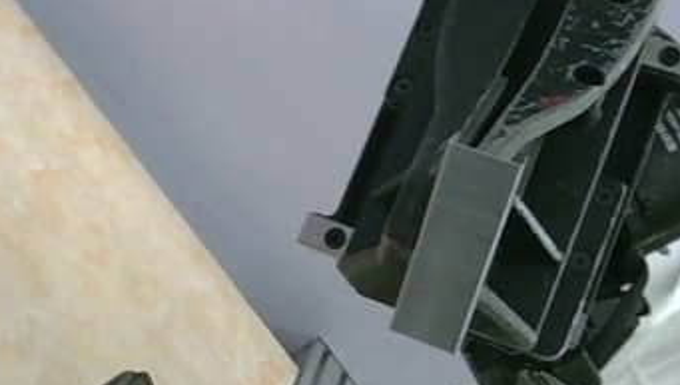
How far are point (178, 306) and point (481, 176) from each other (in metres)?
0.537

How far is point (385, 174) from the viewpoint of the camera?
0.226m

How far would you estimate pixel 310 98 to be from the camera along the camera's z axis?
79.3cm

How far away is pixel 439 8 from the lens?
0.801 ft

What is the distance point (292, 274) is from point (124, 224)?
0.217 m

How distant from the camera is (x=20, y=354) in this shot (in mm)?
462

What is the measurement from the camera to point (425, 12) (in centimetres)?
24.8

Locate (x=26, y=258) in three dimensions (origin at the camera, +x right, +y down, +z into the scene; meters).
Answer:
(-0.191, 0.041, 0.522)

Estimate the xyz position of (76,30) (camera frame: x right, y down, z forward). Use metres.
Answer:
(-0.241, -0.146, 0.803)

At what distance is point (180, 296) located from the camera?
0.666m

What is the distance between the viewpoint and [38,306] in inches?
19.75

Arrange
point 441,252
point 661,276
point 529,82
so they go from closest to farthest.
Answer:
point 441,252, point 529,82, point 661,276

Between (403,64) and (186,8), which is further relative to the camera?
(186,8)

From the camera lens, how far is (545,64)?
0.676ft

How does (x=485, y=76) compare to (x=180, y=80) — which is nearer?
(x=485, y=76)

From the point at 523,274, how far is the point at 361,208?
0.050m

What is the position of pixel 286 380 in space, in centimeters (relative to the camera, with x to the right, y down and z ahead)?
(-4.7, 16.4, 73.7)

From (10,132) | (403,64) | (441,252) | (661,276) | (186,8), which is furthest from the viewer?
(186,8)

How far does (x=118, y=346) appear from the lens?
55.0 cm

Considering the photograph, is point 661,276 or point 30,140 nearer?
point 661,276

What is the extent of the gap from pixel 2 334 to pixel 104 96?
1.288 feet

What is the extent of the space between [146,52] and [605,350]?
1.861ft

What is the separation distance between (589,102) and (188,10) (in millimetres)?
635
